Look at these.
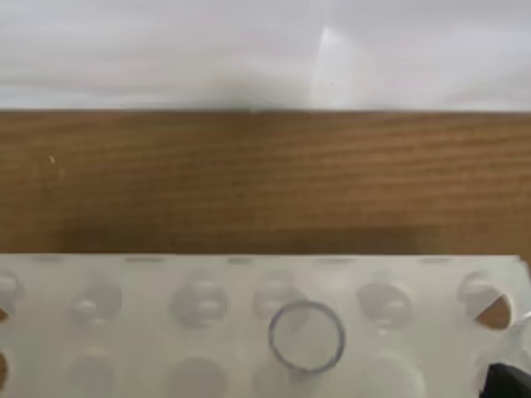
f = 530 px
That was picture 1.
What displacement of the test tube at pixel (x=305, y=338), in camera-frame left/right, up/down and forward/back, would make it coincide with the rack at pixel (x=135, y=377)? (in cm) 5.0 centimeters left, 1.1 centimeters down, 0.3 centimeters back.
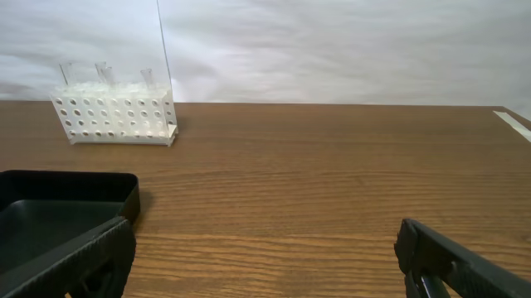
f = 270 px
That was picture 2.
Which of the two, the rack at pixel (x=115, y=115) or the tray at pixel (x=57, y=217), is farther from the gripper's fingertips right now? The rack.
